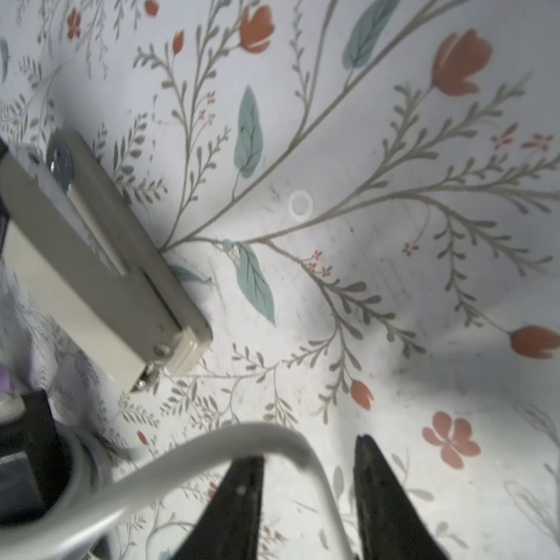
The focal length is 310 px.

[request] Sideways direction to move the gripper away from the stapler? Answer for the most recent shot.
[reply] right
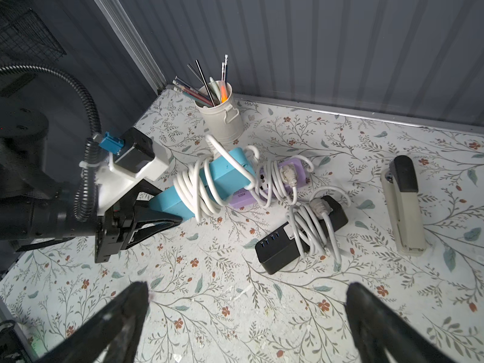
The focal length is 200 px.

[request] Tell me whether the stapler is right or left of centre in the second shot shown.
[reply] right
